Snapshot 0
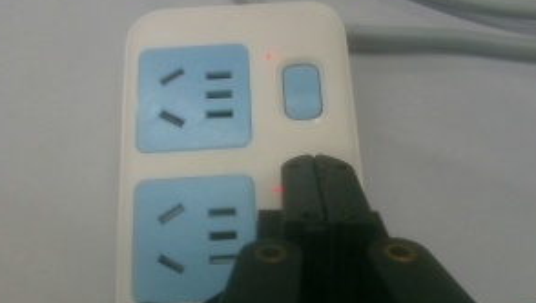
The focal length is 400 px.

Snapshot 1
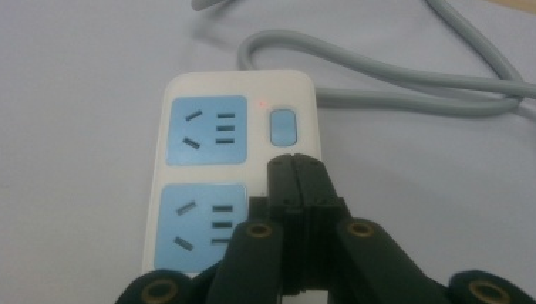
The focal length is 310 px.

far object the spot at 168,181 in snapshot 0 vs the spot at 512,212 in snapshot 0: the spot at 512,212 in snapshot 0
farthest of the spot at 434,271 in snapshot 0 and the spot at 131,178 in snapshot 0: the spot at 131,178 in snapshot 0
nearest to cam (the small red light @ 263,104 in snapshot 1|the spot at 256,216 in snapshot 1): the spot at 256,216 in snapshot 1
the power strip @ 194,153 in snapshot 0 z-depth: 116 millimeters
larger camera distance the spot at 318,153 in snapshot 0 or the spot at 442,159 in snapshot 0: the spot at 442,159 in snapshot 0
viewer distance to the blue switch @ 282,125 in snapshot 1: 135 millimeters
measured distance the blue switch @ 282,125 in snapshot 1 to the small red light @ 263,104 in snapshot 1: 14 millimeters
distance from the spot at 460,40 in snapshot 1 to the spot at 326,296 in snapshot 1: 180 millimeters
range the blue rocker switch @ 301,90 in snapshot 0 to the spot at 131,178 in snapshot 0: 56 millimeters
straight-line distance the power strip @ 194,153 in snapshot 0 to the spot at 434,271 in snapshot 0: 73 millimeters
